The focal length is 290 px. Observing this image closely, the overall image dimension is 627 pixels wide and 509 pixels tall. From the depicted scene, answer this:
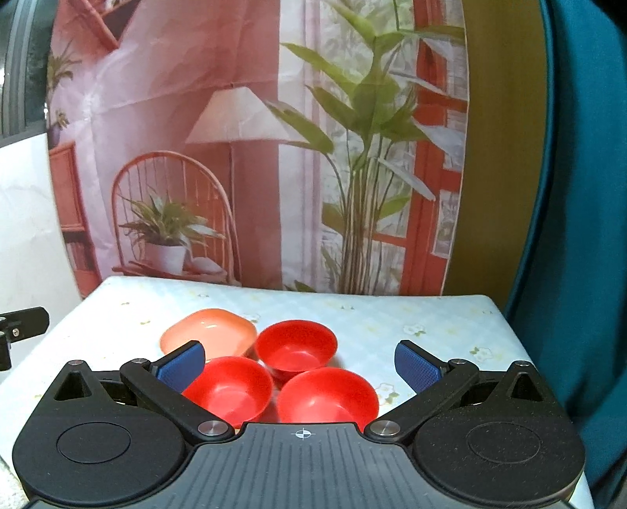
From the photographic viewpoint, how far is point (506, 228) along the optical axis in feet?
1.947

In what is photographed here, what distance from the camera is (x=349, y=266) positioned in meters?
0.685

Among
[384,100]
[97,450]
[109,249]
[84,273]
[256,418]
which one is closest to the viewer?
[97,450]

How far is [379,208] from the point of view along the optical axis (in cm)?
60.5

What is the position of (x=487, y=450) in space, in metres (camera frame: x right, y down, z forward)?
(0.038, 0.036, 0.043)

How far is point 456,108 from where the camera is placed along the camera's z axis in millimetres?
468

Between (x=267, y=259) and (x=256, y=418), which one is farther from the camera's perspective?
(x=267, y=259)

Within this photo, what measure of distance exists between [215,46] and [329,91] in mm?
289

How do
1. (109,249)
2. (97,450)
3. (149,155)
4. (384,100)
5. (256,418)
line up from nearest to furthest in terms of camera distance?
(97,450) < (256,418) < (384,100) < (149,155) < (109,249)

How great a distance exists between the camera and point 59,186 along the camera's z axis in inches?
28.83

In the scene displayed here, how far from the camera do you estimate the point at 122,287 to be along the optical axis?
26.06 inches

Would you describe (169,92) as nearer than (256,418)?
No

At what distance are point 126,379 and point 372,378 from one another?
39.9 cm

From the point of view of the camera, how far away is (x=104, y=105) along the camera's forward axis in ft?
1.929

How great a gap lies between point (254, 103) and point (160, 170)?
0.301 m

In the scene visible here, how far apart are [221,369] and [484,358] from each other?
1.420 feet

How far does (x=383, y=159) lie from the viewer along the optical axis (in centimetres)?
55.5

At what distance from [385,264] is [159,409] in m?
0.638

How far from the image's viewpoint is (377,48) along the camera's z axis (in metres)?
0.447

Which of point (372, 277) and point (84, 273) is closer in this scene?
point (372, 277)

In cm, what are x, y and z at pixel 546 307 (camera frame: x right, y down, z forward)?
(44.0, 6.1, 38.8)

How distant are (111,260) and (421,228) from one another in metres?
0.926

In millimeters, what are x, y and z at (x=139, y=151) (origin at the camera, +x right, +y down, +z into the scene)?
(-428, -324, 640)
